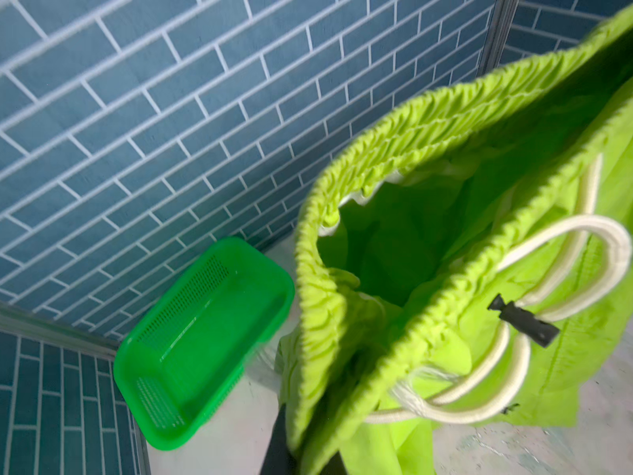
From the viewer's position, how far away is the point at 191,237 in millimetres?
574

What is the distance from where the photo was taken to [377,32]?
0.56 m

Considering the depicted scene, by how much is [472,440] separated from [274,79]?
0.66m

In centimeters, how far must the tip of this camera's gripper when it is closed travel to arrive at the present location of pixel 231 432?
54.1

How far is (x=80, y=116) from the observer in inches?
14.06

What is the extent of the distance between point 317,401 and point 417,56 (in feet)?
2.53

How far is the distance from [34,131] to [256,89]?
31.9cm

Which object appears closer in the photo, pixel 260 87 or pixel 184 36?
pixel 184 36

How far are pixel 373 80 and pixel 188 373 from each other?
29.62 inches

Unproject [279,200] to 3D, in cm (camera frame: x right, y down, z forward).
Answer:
(-9.7, -8.3, 66.7)

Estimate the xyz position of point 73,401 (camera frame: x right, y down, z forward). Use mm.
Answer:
(-502, 315, 496)

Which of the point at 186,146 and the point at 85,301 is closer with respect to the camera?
the point at 186,146

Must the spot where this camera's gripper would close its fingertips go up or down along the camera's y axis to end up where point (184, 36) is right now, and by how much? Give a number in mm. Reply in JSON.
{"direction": "up", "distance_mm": 318}

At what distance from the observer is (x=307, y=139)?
0.61m

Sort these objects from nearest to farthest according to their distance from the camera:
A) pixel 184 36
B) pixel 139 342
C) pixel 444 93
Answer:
pixel 444 93
pixel 184 36
pixel 139 342

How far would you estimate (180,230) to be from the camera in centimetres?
54.9

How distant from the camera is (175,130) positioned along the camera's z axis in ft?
1.44

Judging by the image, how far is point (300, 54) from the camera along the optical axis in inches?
19.40

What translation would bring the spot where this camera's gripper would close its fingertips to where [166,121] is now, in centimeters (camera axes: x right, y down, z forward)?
(-23.4, -22.8, 33.2)

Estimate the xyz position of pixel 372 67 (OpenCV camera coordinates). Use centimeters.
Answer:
(11.6, -33.8, 60.8)

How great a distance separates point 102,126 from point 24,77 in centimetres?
8.3

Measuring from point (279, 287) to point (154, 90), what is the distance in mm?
408

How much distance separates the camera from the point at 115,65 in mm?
352

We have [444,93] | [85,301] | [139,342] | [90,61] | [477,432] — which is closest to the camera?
[444,93]

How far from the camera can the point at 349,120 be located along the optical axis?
0.66 meters

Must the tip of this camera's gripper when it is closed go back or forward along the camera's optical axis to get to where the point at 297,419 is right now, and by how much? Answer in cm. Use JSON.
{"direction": "back", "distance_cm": 1.9}

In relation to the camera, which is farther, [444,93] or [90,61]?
[90,61]
